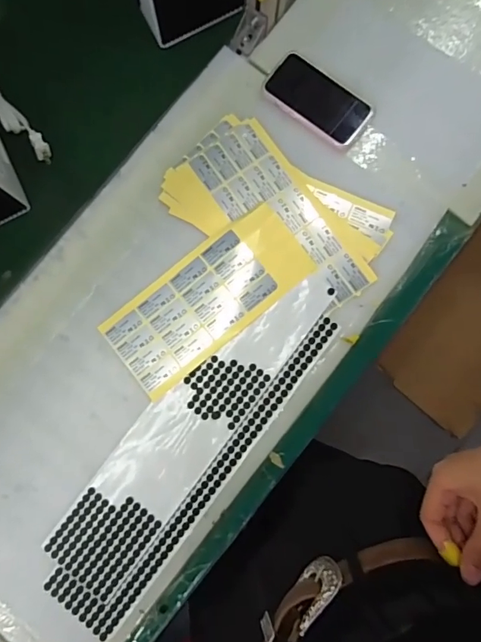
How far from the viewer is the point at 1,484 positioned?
1.897 ft

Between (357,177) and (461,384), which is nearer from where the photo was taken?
(357,177)

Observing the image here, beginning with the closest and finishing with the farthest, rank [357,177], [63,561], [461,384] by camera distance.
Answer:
[63,561]
[357,177]
[461,384]

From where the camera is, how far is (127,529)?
0.58 metres

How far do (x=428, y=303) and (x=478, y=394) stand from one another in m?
0.28

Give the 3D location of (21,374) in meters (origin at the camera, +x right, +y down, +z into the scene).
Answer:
(-0.293, 0.070, 0.591)

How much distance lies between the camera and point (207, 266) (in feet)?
1.99

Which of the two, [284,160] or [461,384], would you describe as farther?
[461,384]

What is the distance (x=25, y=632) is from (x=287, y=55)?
2.746ft

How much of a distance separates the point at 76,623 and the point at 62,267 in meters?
0.45

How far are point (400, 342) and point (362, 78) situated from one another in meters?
0.85

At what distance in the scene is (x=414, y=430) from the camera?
1327 mm

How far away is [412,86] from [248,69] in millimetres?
230

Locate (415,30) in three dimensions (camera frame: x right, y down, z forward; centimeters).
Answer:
(24.0, -40.5, 64.4)

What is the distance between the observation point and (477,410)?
4.334 feet

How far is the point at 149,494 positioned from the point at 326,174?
1.603 feet

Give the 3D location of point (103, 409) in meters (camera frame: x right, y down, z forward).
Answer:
(-0.181, 0.114, 0.595)

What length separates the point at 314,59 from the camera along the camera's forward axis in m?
0.64

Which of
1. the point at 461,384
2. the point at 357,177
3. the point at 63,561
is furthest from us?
the point at 461,384

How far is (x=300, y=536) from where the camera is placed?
0.49 metres

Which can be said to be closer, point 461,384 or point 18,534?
point 18,534

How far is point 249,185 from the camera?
0.62 meters

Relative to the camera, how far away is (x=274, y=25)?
64.6cm
